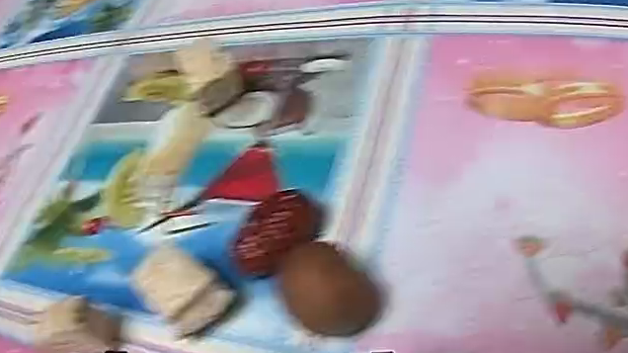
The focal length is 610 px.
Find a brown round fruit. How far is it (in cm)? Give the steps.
Pixel: (334, 300)
Opposite edges: (293, 249), (362, 333)
Size in pixels = sqrt((362 - 293)^2 + (333 - 249)^2) = 109 px
Actual size: about 2.9 cm
Distance from the camera = focal length * actual size / size in pixels = 610 * 2.9 / 109 = 16.2 cm
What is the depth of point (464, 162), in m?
0.18
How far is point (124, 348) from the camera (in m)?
0.18
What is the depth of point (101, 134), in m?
0.26
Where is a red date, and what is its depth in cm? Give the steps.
Pixel: (276, 226)
Opposite edges: (235, 265), (311, 199)
Size in pixels = sqrt((311 - 235)^2 + (265 - 199)^2) = 101 px
Actual size: about 2.9 cm
Distance from the camera = focal length * actual size / size in pixels = 610 * 2.9 / 101 = 17.5 cm
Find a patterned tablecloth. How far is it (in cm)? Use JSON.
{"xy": [599, 174], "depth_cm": 15.8}
